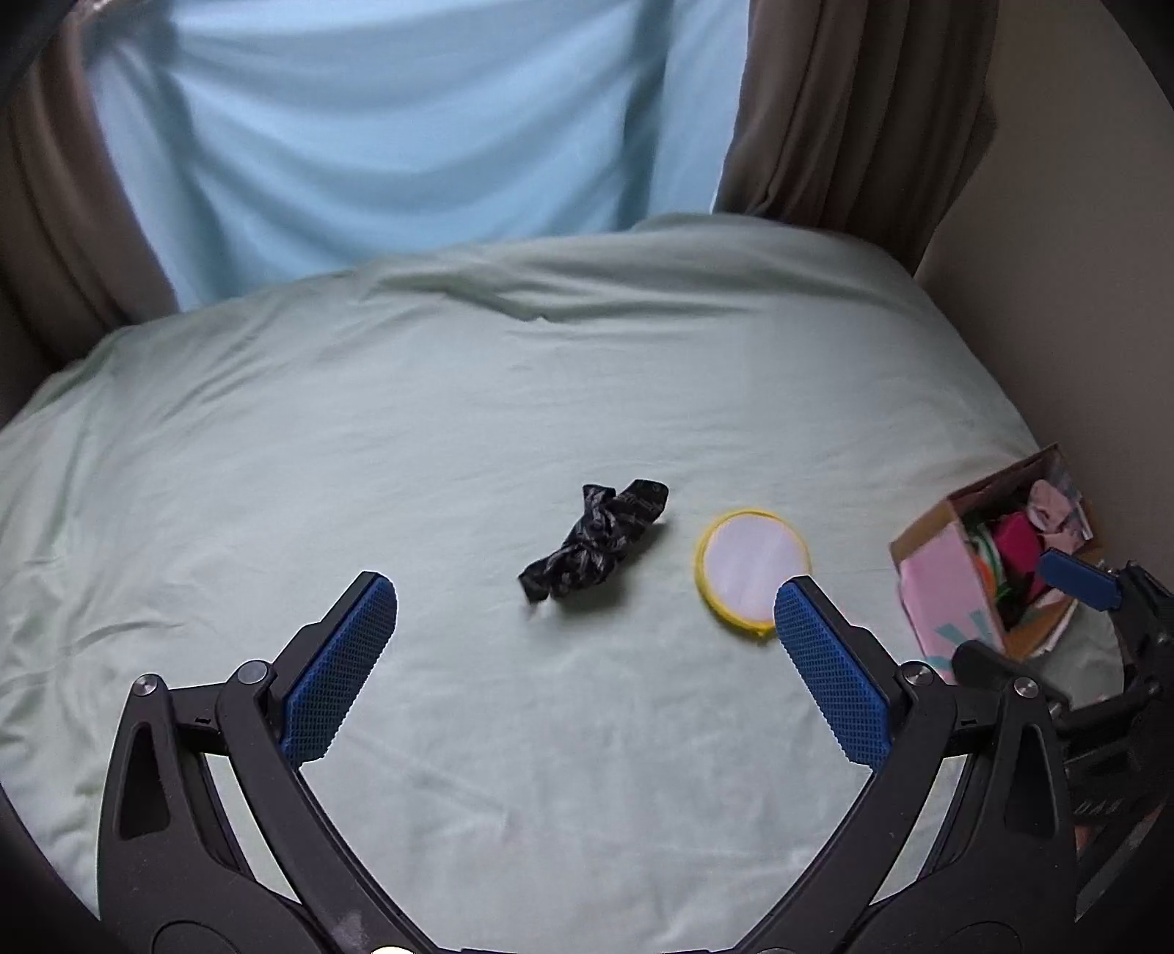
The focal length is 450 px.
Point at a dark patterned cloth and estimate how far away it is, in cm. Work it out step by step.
Location: (613, 521)
Opposite edges: (538, 601), (639, 479)
Size in the image = sqrt((639 - 538)**2 + (601 - 479)**2) = 158 px
Physical size ~ 12.3 cm
Distance = focal length * physical size / size in the image = 450 * 12.3 / 158 = 35.0 cm
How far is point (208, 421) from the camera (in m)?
0.412
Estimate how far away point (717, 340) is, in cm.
52.5
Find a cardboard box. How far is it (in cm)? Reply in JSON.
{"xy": [935, 544], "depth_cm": 30.9}
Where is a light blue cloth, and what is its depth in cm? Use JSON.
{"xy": [283, 140], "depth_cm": 52.7}
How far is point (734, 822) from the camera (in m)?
0.238
